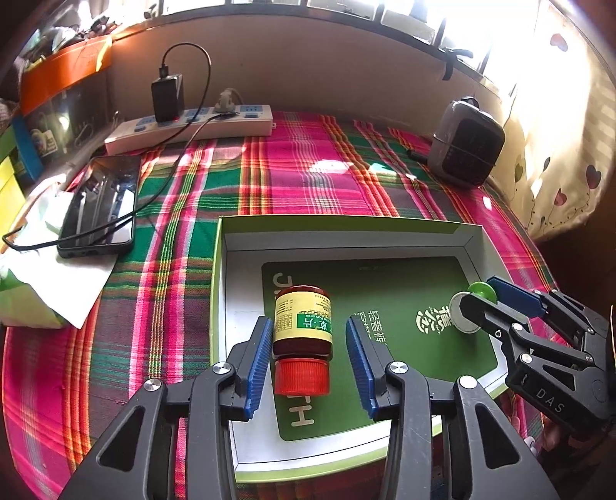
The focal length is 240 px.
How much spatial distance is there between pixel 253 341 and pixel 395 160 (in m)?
0.324

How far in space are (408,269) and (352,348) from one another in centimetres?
10.9

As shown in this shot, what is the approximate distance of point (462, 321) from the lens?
0.507 feet

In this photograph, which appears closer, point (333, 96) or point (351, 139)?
point (351, 139)

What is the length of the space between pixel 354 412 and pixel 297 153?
0.893 feet

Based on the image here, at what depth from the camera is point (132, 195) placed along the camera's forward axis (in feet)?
0.573

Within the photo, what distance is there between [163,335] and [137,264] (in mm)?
62

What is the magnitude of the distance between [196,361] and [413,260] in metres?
0.183

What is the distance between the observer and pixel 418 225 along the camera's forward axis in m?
0.176

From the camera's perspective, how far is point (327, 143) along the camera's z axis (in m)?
0.302

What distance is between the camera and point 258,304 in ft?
0.480

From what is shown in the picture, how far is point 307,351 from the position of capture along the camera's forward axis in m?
0.104

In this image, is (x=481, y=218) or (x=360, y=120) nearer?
(x=481, y=218)

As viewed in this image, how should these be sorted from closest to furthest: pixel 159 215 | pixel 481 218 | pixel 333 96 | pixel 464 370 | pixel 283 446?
pixel 283 446
pixel 464 370
pixel 159 215
pixel 481 218
pixel 333 96

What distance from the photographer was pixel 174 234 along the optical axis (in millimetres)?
166

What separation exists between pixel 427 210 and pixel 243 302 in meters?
0.225

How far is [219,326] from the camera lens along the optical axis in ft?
0.374

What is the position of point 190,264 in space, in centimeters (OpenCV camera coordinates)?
(-8.3, 0.2, 15.4)

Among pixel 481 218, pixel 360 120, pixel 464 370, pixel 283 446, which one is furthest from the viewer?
pixel 360 120

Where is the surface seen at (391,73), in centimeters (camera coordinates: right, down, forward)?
(16.5, -36.8, 33.5)

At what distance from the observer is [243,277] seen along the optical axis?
15.5 centimetres

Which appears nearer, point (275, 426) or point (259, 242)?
point (275, 426)

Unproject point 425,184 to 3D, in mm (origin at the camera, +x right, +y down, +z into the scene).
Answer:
(162, -106, 285)
